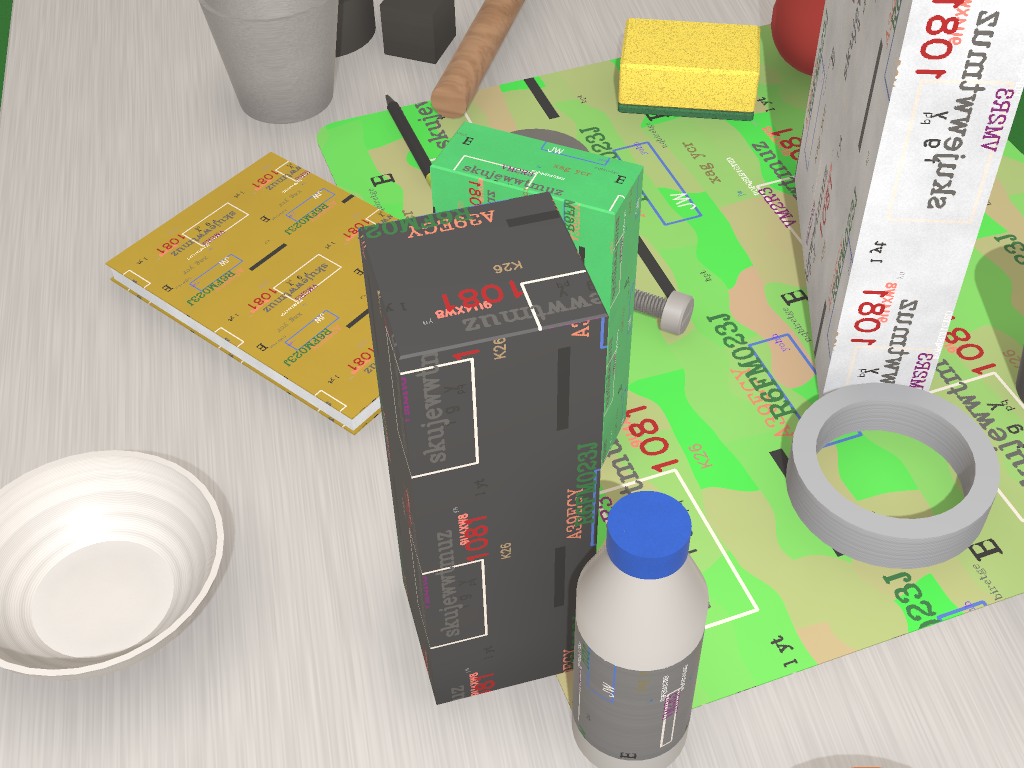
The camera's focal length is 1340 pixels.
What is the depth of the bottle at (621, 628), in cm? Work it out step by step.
Actual size ≈ 4.8 cm
Edge pixels: (575, 627), (703, 632)
Size in pixels = √((703 − 575)² + (632 − 627)²) = 128 px
Depth = focal length × actual size / size in pixels = 1340 × 4.8 / 128 = 50.2 cm
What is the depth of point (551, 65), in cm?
92.8
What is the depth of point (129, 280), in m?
0.769
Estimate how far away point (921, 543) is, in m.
0.620
